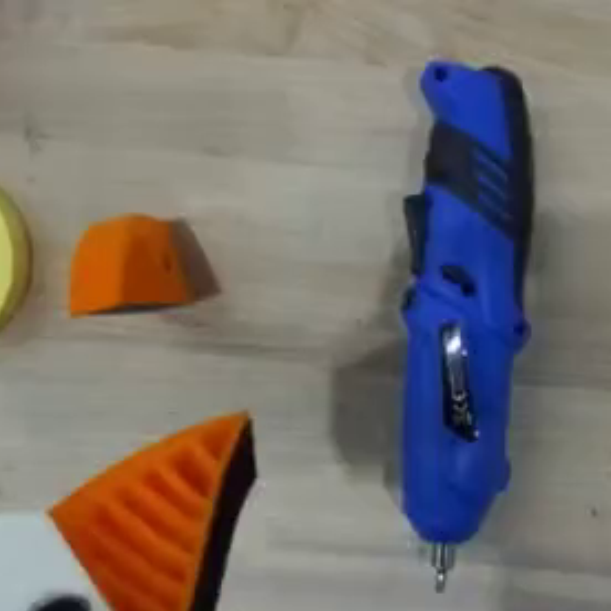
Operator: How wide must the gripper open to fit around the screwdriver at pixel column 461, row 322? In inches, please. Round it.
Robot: The width of the screwdriver at pixel column 461, row 322 is 2 in.
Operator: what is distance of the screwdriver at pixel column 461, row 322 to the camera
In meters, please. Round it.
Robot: From the viewpoint of this photo, the screwdriver at pixel column 461, row 322 is 0.34 m away.
